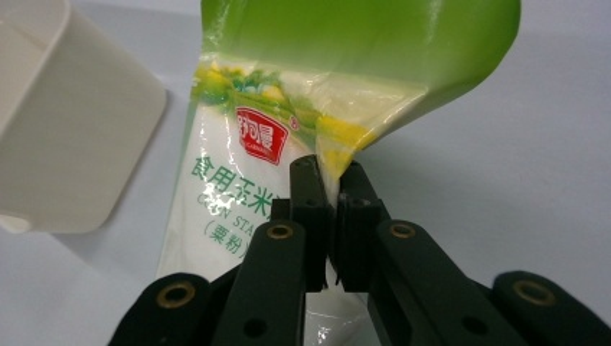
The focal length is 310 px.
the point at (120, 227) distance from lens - 9.2 inches
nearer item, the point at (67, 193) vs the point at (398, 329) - the point at (398, 329)
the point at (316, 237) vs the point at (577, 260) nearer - the point at (316, 237)
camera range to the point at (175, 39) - 11.0 inches
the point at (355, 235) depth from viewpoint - 3.1 inches
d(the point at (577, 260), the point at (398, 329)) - 4.6 inches
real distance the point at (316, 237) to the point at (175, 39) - 10.6 inches
